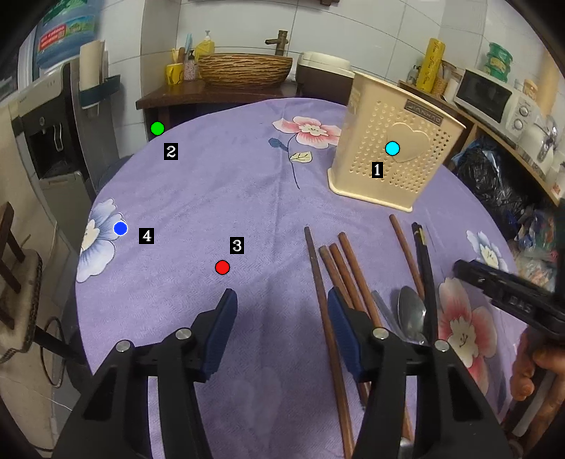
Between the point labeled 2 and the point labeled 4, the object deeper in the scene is the point labeled 2.
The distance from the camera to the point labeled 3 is 0.18 m.
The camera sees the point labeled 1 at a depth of 0.21 m.
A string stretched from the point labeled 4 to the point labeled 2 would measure 0.81 m.
